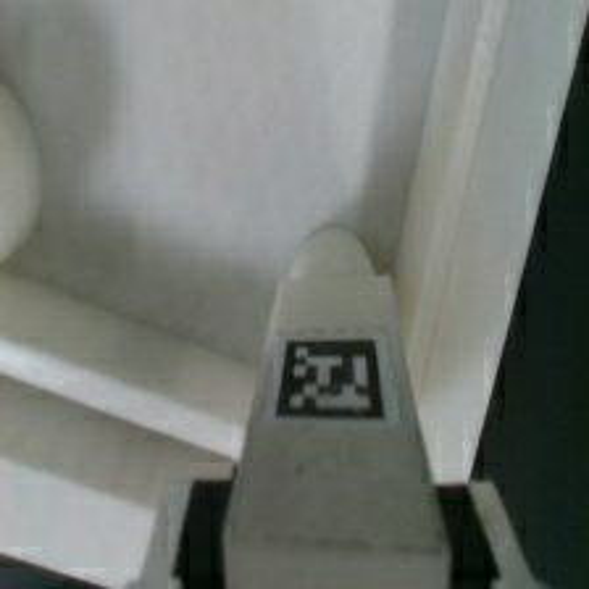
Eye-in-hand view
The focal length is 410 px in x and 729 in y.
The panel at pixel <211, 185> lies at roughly 5 inches from the camera.
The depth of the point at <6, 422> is 5 inches.
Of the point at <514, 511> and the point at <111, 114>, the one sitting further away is the point at <514, 511>.
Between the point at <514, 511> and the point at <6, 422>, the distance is 7 inches.
